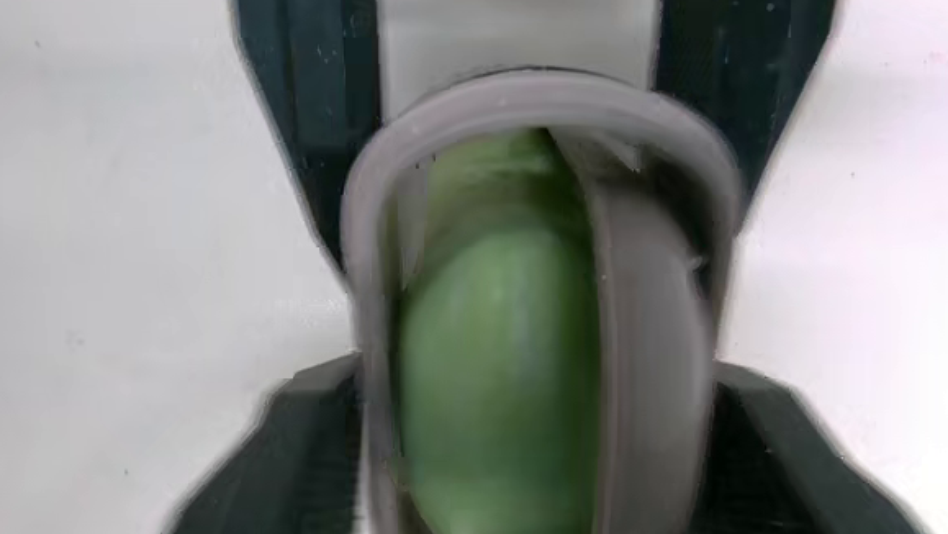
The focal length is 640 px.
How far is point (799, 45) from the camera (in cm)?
7.3
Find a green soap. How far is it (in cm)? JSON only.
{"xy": [500, 316], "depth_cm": 6.7}
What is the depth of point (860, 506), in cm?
6.2
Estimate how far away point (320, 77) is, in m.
0.07
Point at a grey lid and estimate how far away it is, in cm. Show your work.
Location: (663, 236)
Edges: (355, 319), (712, 371)
Span in pixels = sqrt((712 - 355)**2 + (371 - 319)**2) = 361 px
Physical span ~ 4.1 cm
Distance from the camera = focal length * physical span / span in pixels = 640 * 4.1 / 361 = 7.3 cm
